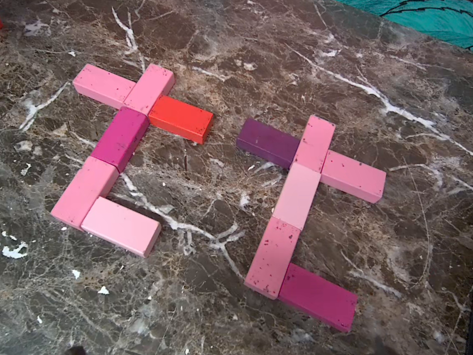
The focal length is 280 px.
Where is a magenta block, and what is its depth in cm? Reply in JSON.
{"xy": [328, 302], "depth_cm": 22.8}
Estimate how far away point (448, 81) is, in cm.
35.0
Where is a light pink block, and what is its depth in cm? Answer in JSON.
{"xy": [157, 81], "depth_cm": 30.0}
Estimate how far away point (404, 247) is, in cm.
26.5
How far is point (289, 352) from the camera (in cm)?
22.5
